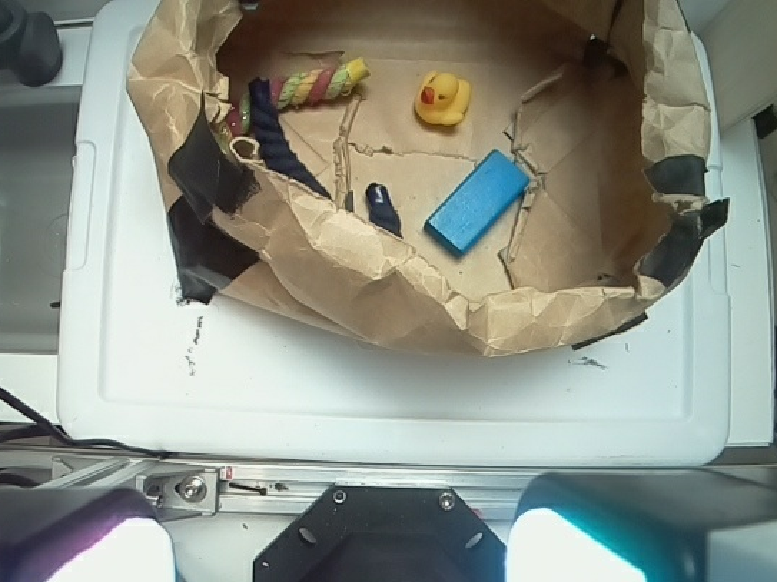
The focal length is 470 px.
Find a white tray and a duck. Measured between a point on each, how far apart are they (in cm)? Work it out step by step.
White tray: at (361, 386), depth ≈ 27.9 cm
Duck: at (444, 100), depth ≈ 27.2 cm
Difference in the image plane ≈ 17.5 cm
Depth difference = 27.9 - 27.2 = 0.7 cm
Straight-line distance = √(difference in the image plane² + depth difference²) = √(17.5² + 0.7²) = 17.5 cm
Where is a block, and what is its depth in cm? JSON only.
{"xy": [478, 203], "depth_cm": 27.5}
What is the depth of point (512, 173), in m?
0.275
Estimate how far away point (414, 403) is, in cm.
27.7
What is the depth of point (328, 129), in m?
0.289
